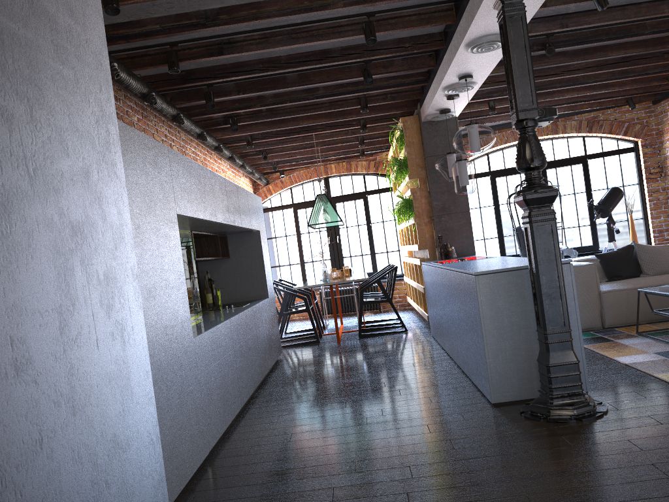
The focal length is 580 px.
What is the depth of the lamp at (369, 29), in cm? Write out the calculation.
Endpoints: (367, 16), (372, 45)
Physical span ≈ 21.0 cm
Span in pixels = √((372 - 367)² + (45 - 16)²) = 29 px
Depth = focal length · physical span / span in pixels = 580 · 21.0 / 29 = 420.0 cm
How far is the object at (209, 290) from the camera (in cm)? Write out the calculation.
Endpoints: (207, 271), (211, 308)
Physical span ≈ 38.2 cm
Span in pixels = √((211 - 207)² + (308 - 271)²) = 37 px
Depth = focal length · physical span / span in pixels = 580 · 38.2 / 37 = 598.8 cm
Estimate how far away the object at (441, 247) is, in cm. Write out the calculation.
Endpoints: (440, 234), (442, 260)
Physical span ≈ 28.3 cm
Span in pixels = √((442 - 440)² + (260 - 234)²) = 26 px
Depth = focal length · physical span / span in pixels = 580 · 28.3 / 26 = 631.3 cm
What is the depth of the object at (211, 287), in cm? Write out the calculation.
Endpoints: (207, 270), (213, 309)
Physical span ≈ 40.2 cm
Span in pixels = √((213 - 207)² + (309 - 270)²) = 39 px
Depth = focal length · physical span / span in pixels = 580 · 40.2 / 39 = 597.8 cm
